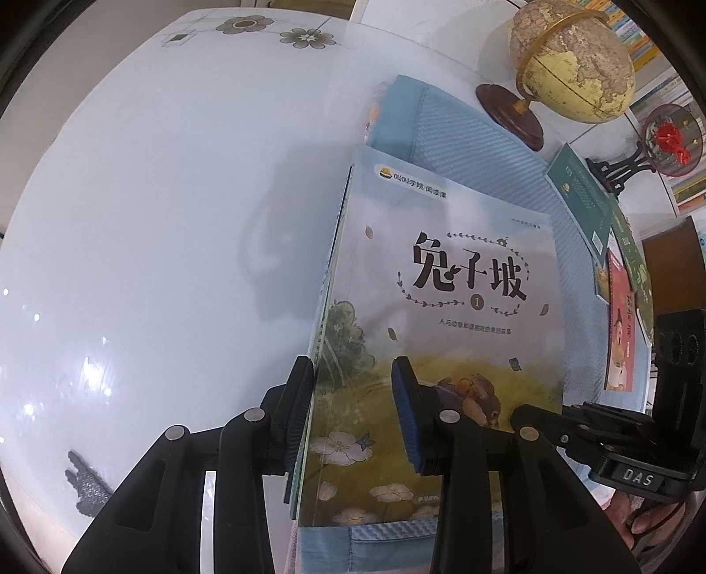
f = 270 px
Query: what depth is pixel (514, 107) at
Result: 288 mm.
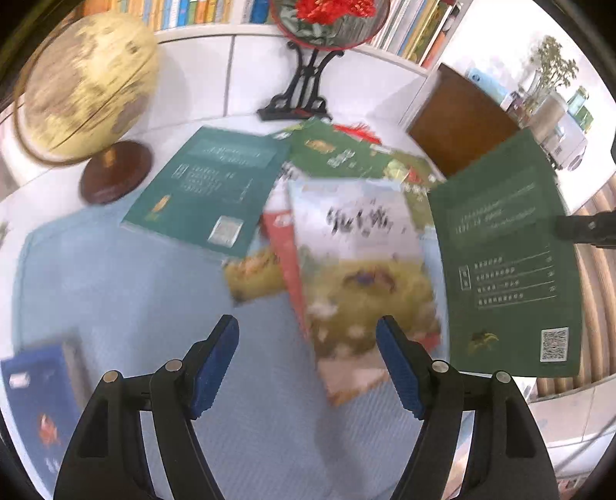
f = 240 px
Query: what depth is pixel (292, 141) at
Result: 373 mm.
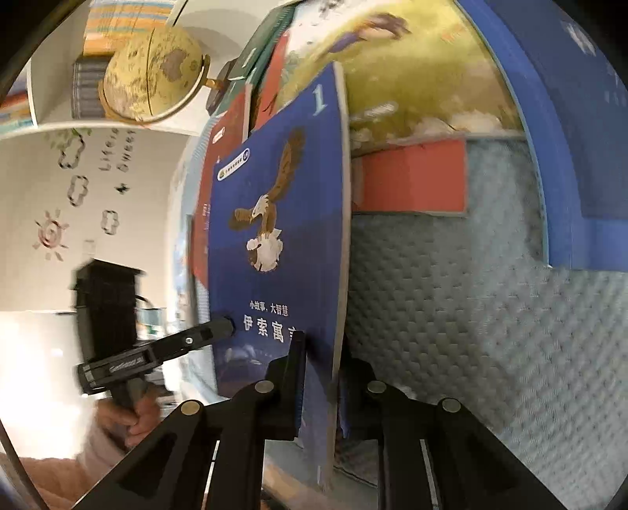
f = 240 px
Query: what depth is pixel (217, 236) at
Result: 200 mm.
